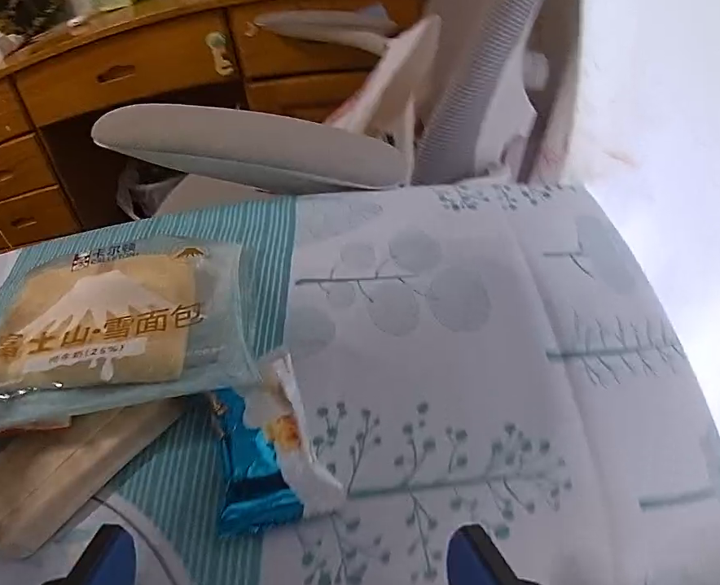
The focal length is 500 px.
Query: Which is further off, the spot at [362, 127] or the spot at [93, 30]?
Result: the spot at [93, 30]
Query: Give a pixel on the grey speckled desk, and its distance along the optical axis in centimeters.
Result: can't see any grey speckled desk
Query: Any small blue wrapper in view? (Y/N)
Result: Y
